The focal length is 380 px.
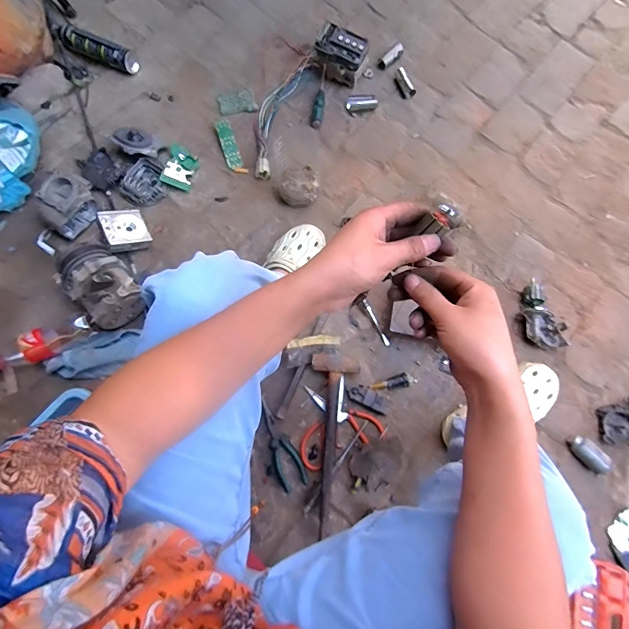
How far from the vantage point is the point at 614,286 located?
0.88m

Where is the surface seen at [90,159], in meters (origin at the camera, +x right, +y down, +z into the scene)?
(-0.527, -0.365, 0.902)

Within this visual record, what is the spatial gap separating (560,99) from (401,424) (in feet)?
2.94

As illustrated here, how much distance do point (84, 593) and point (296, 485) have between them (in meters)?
0.56

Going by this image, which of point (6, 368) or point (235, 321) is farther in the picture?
point (6, 368)

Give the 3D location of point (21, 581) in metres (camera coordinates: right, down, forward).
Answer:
(-0.157, 0.143, 0.205)

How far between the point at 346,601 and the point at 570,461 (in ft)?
1.98

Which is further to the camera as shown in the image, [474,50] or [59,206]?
[474,50]

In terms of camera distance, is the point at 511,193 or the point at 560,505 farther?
the point at 511,193

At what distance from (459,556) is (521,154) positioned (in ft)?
3.09

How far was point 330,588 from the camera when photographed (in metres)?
0.43

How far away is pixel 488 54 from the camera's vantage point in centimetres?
99.4

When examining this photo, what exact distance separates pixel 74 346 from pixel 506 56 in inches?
49.33

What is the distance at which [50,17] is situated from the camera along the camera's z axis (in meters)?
0.94

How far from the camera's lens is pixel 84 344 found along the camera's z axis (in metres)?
0.80

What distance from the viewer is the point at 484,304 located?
1.082ft

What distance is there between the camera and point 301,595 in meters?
0.43

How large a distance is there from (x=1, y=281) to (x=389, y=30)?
3.678 ft

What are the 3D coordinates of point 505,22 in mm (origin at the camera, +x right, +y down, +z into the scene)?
(509, -776, 1022)

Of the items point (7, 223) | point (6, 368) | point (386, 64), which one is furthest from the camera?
point (386, 64)

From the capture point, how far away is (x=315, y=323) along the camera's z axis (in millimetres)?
834

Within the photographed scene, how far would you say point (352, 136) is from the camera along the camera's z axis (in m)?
0.95

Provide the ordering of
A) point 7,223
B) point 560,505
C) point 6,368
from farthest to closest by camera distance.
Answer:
point 7,223, point 6,368, point 560,505
